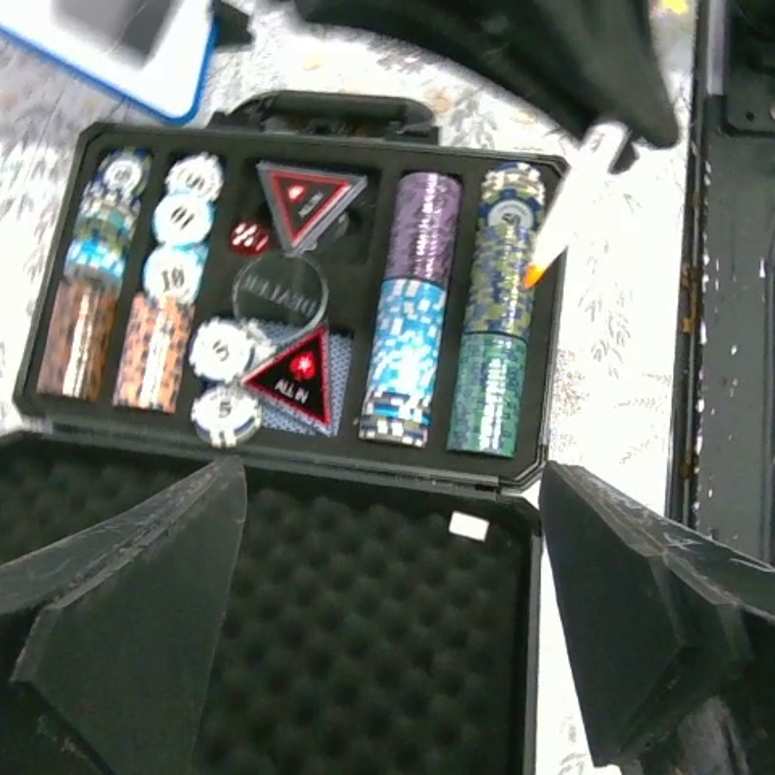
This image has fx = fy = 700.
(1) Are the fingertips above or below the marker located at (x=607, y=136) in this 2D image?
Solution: Below.
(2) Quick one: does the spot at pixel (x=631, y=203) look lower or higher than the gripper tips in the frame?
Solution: Higher.
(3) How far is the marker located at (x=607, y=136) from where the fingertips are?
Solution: 13.2 cm.
